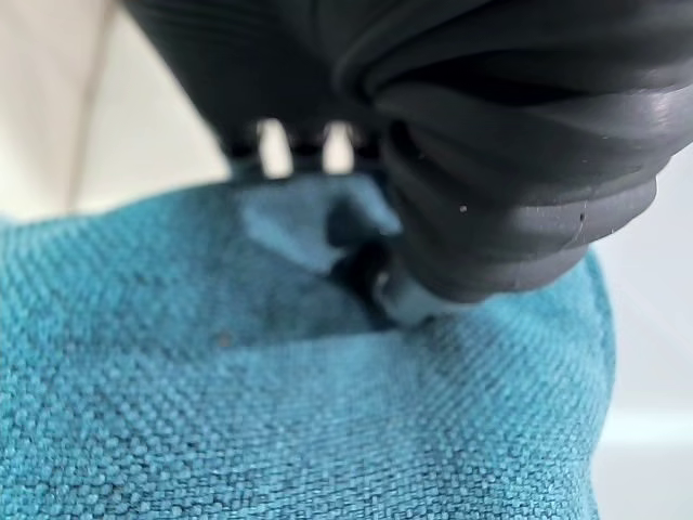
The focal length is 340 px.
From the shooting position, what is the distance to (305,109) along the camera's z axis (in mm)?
94

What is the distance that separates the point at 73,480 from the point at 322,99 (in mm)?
100

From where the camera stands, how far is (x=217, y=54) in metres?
0.08

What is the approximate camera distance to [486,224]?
69 mm

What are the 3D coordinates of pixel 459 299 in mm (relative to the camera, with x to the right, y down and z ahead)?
(24, 5, 77)

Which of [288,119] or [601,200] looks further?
[288,119]

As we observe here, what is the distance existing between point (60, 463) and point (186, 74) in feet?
0.29

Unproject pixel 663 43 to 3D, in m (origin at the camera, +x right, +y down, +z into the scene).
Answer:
(0.041, -0.031, 0.044)

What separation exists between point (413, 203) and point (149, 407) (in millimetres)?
72

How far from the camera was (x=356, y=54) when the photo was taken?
0.201 ft

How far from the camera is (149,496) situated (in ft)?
0.21

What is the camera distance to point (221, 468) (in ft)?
0.22

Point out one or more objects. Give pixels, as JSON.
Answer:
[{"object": "teal cloth", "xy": [271, 412]}]

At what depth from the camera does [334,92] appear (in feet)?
0.29

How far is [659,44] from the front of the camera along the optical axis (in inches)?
1.74

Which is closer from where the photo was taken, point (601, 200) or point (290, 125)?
point (601, 200)

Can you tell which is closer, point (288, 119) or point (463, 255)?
point (463, 255)

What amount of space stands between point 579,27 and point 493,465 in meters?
0.08
